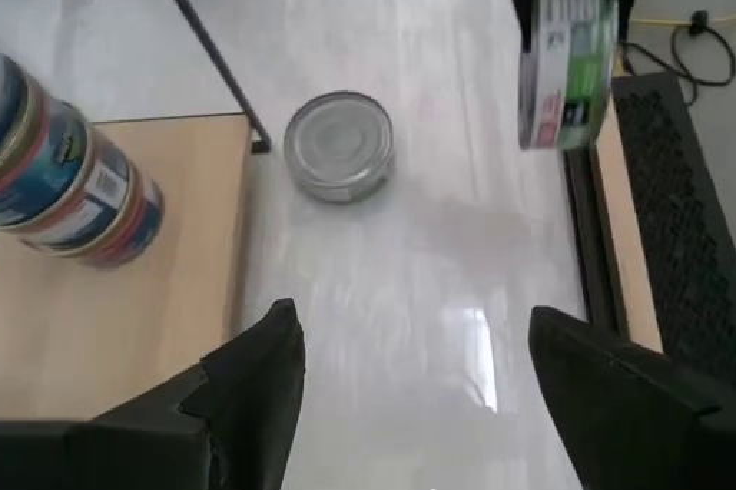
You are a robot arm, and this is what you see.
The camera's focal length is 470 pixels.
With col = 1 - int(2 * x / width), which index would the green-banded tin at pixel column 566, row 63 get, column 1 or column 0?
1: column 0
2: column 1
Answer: 1
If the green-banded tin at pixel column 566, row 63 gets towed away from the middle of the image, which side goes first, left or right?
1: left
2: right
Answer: 2
